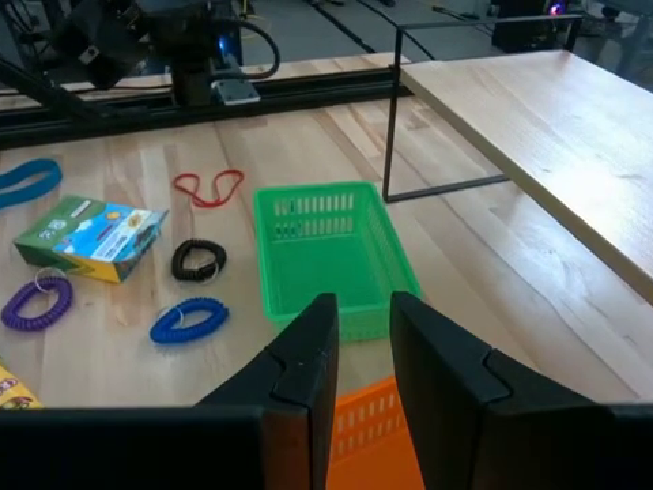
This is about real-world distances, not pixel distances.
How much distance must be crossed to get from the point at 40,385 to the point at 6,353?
4.6 centimetres

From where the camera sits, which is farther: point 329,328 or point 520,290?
point 520,290

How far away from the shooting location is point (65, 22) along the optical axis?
1.226 feet

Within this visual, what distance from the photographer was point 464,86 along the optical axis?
14.79 inches

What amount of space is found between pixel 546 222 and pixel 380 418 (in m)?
0.314

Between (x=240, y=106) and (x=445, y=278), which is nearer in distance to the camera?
(x=445, y=278)

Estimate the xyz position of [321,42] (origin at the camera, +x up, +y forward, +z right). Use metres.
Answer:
(1.364, 2.982, -0.032)

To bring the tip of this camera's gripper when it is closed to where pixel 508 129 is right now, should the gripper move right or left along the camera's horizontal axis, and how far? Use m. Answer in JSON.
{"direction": "right", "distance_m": 0.121}

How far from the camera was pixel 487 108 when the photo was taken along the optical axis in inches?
13.68

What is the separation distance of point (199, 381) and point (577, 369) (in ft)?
0.943

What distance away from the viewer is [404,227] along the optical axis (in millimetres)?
461

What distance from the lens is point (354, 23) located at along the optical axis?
10.830 ft

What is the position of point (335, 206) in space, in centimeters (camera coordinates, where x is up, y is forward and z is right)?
(3.7, 42.4, 0.8)

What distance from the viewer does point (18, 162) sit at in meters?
0.525

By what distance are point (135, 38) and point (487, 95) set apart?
30.7 centimetres

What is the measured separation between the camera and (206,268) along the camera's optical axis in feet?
1.299

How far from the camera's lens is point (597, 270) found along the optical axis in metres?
0.423

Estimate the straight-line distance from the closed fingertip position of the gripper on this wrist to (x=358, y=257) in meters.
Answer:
0.314

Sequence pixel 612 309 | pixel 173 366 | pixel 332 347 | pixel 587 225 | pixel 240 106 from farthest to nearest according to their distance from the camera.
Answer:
pixel 240 106
pixel 612 309
pixel 173 366
pixel 587 225
pixel 332 347

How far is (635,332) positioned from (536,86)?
0.744 ft

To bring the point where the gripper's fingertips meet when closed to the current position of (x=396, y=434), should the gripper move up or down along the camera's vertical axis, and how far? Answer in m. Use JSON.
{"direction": "down", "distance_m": 0.107}

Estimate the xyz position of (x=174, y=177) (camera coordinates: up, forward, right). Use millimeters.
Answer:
(77, 511, -174)

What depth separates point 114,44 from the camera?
365 mm

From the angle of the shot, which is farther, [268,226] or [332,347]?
[268,226]

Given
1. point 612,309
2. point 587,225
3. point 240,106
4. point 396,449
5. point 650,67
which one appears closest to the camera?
point 587,225

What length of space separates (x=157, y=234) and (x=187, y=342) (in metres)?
0.130

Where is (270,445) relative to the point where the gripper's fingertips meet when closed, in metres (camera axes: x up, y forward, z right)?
(0.001, -0.071, -0.017)
